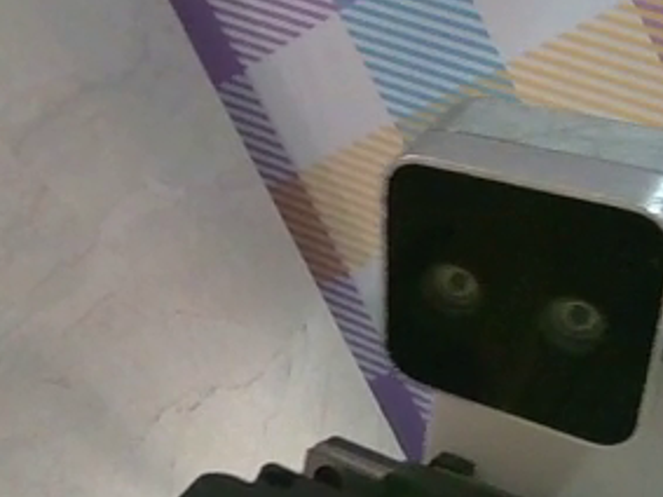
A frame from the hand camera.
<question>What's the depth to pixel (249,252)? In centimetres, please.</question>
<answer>59.9cm.</answer>
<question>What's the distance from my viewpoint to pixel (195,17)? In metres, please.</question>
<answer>Looks like 0.717m.</answer>
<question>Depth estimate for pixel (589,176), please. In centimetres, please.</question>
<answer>12.5cm.</answer>
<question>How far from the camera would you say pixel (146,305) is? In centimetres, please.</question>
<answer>Pixel (146,305) sits about 49.4cm away.</answer>
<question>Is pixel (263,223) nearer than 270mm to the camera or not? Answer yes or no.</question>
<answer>no</answer>
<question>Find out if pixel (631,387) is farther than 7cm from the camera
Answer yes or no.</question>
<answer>yes</answer>
